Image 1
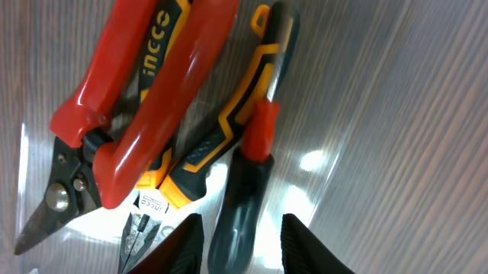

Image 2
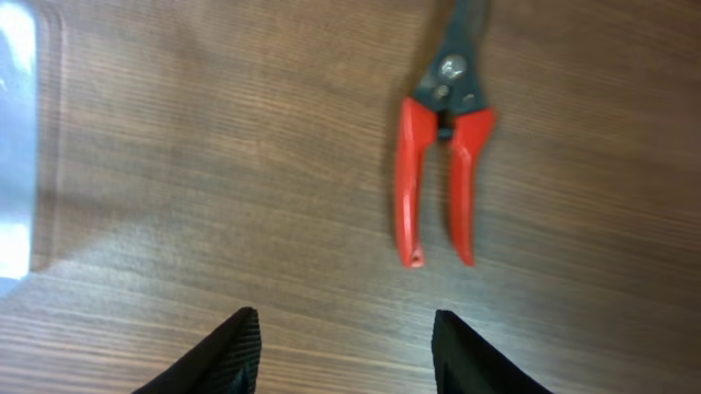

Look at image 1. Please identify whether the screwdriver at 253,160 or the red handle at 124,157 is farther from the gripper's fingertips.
The red handle.
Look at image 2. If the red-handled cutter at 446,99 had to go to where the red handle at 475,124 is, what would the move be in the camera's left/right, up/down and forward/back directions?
Right: 1.6 centimetres / down: 1.3 centimetres / forward: 0.1 centimetres.
